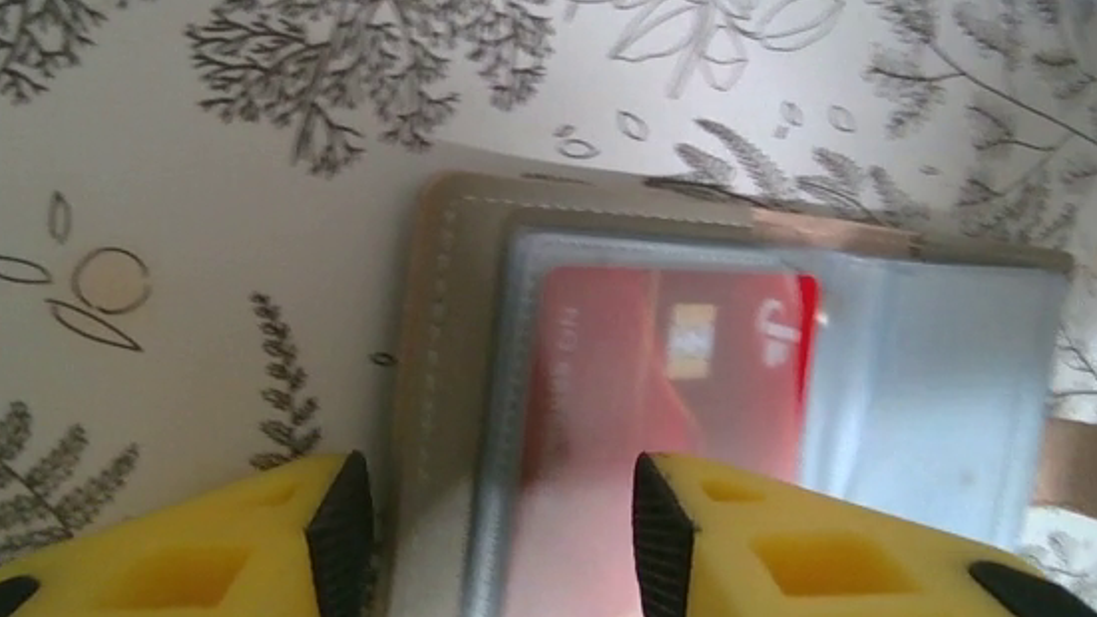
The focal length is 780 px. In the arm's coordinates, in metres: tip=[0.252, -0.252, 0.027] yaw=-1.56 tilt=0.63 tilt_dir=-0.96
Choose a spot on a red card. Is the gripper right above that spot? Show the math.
Red card: at (659, 373)
Going straight down, the gripper lands at: (483, 474)
Gap right in the image ≈ 0.028 m
Gap up in the image ≈ 0.009 m
Image right, in the arm's axes = (cos(yaw), sin(yaw)) = (cos(-1.56), sin(-1.56)) = (0.011, -1.000)
Image up, in the arm's axes = (-sin(yaw), cos(yaw)) = (1.000, 0.011)
Move = gap right × image right + gap up × image up = 0.028 × (0.011, -1.000) + 0.009 × (1.000, 0.011) = (0.009, -0.028) m
Target = tip + move = (0.252, -0.252) + (0.009, -0.028) = (0.261, -0.280) m
Distance to move = √(0.009² + (-0.028)²) = 0.029 m
Lined up (within 0.02 m)? 0.029 ≥ 0.02, so no
